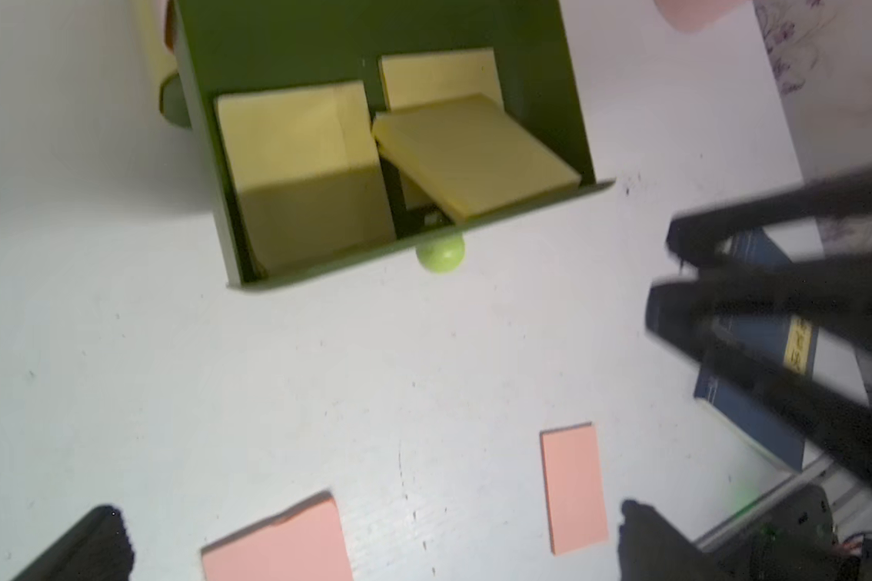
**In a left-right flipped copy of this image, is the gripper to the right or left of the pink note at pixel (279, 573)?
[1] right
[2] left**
[2] left

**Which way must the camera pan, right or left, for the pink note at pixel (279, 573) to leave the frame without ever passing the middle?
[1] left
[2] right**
[2] right

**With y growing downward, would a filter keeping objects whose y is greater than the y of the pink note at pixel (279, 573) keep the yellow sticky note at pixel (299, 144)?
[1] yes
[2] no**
[2] no

